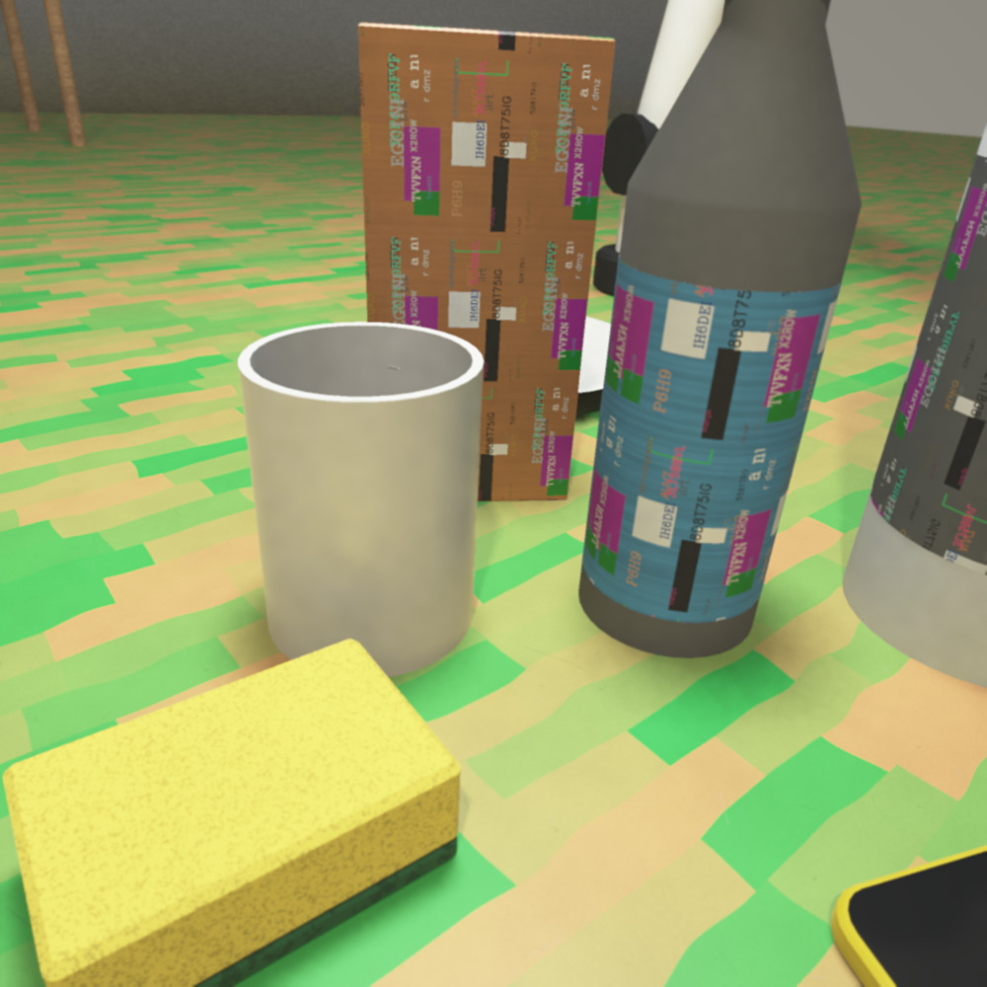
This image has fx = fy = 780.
- Compute the depth of the box at pixel (490, 220) in camera coordinates.
- 290 mm.
- How far off is the spot at pixel (931, 786) from whoever took this picture?
- 217 mm.
- I need the actual distance from the spot at pixel (947, 402) to the mug at pixel (365, 487), not the on-screen one.
- 178 mm.
- Work out how far the sponge at pixel (230, 825) is from the camera's viewpoint.
- 159 mm.
